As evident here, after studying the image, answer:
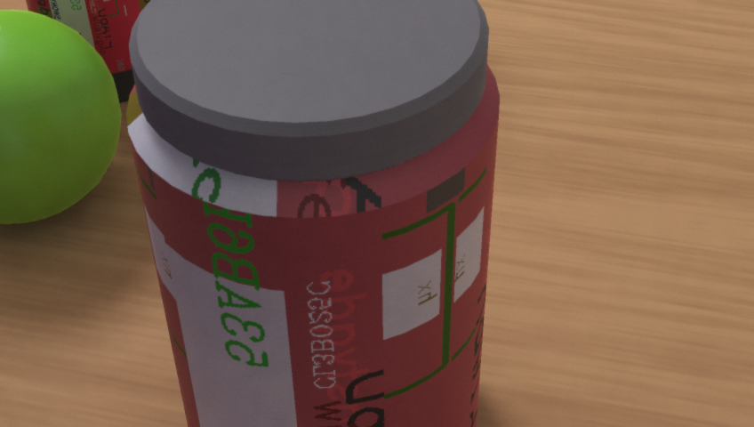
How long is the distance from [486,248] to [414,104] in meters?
0.063

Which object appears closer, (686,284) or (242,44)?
(242,44)

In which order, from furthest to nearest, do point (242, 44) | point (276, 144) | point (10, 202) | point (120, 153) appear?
1. point (120, 153)
2. point (10, 202)
3. point (242, 44)
4. point (276, 144)

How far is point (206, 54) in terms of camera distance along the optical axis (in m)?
0.233

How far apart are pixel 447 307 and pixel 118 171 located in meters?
0.208

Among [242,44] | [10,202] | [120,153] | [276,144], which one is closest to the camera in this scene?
[276,144]

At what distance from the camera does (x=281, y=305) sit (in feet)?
0.792

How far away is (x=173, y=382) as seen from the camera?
0.347 meters

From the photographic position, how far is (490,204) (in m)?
0.263

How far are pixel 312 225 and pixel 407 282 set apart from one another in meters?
0.030

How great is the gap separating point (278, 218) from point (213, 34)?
4.5cm

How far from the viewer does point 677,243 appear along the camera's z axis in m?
0.392

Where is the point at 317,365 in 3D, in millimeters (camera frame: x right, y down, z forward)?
(-14, 35, 254)

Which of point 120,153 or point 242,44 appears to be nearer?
point 242,44

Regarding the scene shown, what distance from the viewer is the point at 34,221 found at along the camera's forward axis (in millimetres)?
395

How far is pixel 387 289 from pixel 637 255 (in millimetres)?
171

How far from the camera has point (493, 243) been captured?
15.49 inches

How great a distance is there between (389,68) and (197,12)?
0.049 m

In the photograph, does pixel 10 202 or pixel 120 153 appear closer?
pixel 10 202

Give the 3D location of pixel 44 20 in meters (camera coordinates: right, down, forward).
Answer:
(-0.116, -0.068, 0.385)

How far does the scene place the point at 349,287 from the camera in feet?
0.782

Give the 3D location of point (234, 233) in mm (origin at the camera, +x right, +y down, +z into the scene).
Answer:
(-30, 4, 230)

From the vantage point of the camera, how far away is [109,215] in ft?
1.337
